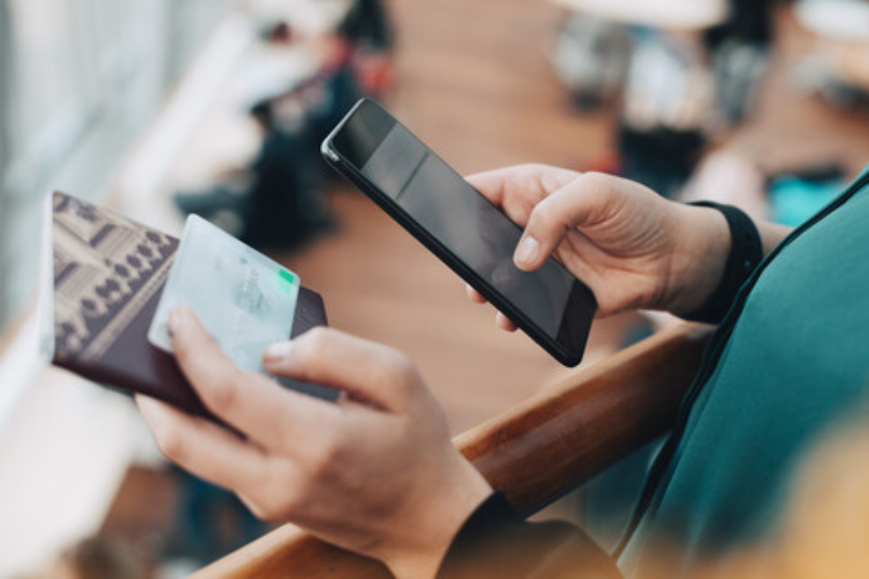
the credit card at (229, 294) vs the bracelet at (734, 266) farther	The bracelet.
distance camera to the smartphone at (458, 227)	56.4 centimeters.
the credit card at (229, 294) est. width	5.3 centimeters.
